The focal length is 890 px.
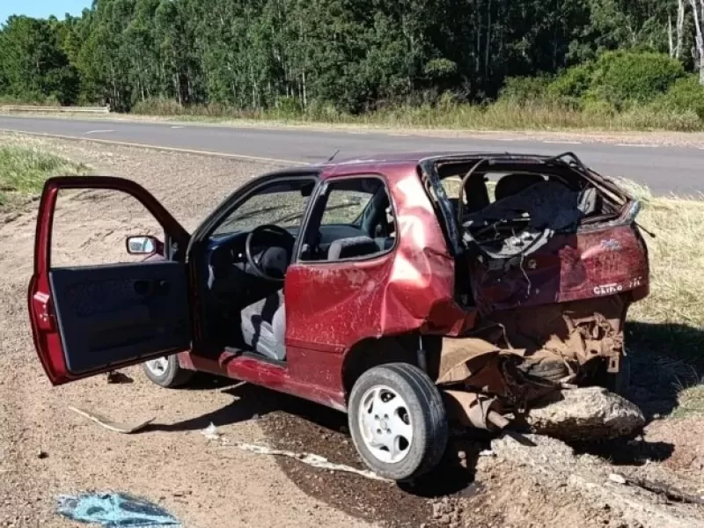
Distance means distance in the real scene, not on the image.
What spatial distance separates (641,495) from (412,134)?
75.1ft

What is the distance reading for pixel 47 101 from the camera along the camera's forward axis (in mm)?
77250

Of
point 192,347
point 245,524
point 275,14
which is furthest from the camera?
point 275,14

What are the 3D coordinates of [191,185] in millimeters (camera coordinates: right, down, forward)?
(-2780, -1363, 15391)

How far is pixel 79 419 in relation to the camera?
555cm

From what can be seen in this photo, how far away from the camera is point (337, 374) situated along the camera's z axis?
15.5 ft

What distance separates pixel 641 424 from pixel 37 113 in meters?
57.7

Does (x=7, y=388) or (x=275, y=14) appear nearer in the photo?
(x=7, y=388)

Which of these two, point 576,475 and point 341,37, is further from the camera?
point 341,37

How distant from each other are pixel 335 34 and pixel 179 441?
135ft

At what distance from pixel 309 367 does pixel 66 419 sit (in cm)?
173

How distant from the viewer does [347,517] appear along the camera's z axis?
4.27 metres

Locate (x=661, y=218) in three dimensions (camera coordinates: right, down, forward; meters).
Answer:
(3.25, -0.48, 9.34)

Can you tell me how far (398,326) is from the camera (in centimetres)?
433

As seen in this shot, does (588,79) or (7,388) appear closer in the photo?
(7,388)

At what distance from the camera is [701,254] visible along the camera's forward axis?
26.3ft

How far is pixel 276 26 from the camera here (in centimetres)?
5397

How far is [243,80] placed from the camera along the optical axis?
56781 millimetres

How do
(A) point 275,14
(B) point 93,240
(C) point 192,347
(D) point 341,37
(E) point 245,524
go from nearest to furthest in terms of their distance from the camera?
(E) point 245,524 < (C) point 192,347 < (B) point 93,240 < (D) point 341,37 < (A) point 275,14

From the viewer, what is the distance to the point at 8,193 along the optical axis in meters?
16.2

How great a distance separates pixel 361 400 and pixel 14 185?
14.1 m

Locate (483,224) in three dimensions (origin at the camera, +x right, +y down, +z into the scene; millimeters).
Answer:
(690, -205, 4660)

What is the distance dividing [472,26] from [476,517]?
46.7m
